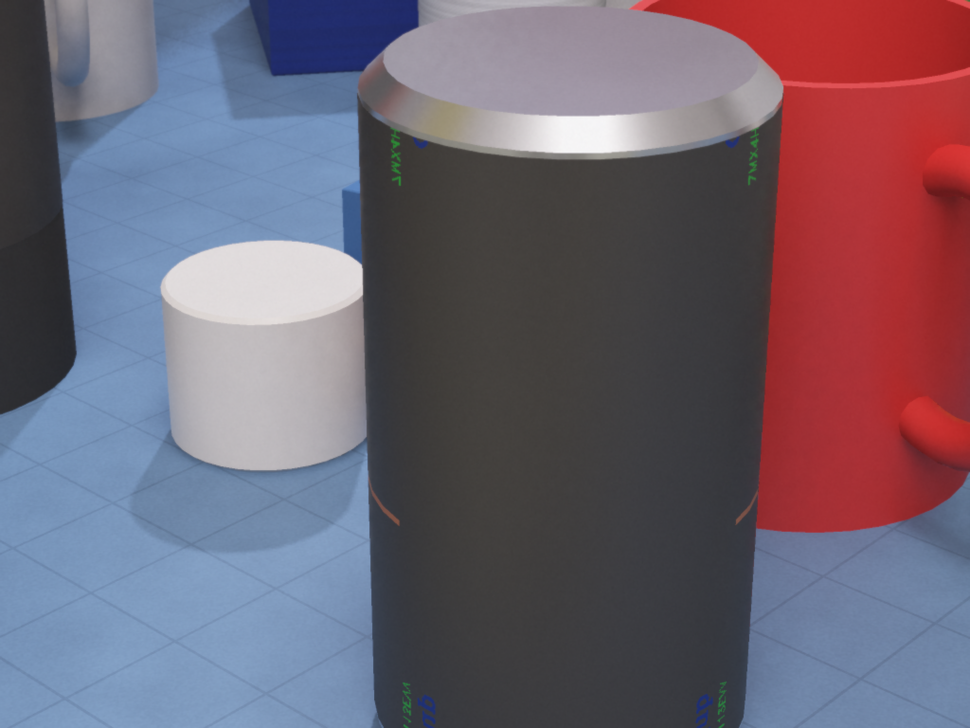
how far the can at (565, 366) from the spot at pixel (571, 461)

About 16 millimeters

Work out whether the cylinder at (265, 355) or the spot at pixel (622, 258) is the more distant one.

The cylinder at (265, 355)

In this picture, how far from the camera is the spot at pixel (416, 353)?

About 318 millimeters

Compute the depth of the can at (565, 366) in camera coordinates.

About 308 millimeters

The spot at pixel (416, 353) and the spot at pixel (650, 160): distance?

About 49 millimeters

What is the depth value of the spot at pixel (571, 461)?

About 315 millimeters

